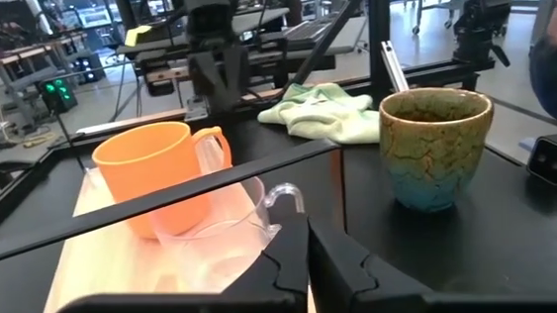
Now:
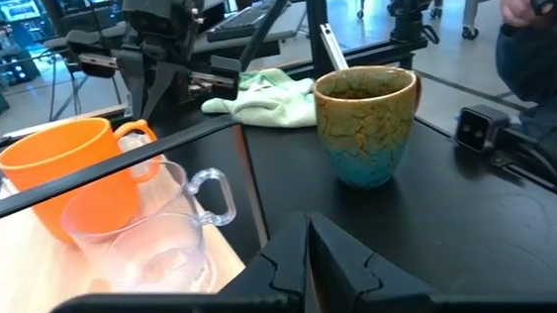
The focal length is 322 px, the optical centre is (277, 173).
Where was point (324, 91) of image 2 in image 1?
[389, 111]
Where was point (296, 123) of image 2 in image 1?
[353, 139]
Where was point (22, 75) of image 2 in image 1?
[90, 76]
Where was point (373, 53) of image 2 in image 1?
[434, 73]
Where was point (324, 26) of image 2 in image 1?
[385, 43]
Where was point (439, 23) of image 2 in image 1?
[503, 41]
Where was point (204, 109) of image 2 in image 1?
[260, 119]
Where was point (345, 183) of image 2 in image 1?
[404, 205]
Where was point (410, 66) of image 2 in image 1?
[473, 88]
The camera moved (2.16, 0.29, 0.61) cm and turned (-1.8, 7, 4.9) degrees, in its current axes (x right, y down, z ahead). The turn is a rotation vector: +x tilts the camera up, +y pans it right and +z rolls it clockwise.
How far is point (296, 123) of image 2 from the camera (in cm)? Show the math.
Match in image 1: (353, 139)
Lens distortion: small
Corrected for the turn = (353, 139) rotated by (1.8, -7, -4.9) degrees = (309, 125)
Disparity in x = 309 - 296 = 13 px
Pixels from centre = 309 - 277 = 32 px
Depth = (focal length * move right - pixels from centre * move ahead) / disparity = (322 * 2.16 - 32 * 0.61) / 13 = (695.52 - 19.52) / 13 = 676 / 13 = 52.0 cm
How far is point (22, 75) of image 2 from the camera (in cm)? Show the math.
Match in image 1: (90, 76)
Lens distortion: small
Corrected for the turn = (90, 76) rotated by (1.8, -7, -4.9) degrees = (22, 76)
Disparity in y = 76 - 75 = 1 px, too small to triangulate
Depth by eye: about 478.3 cm
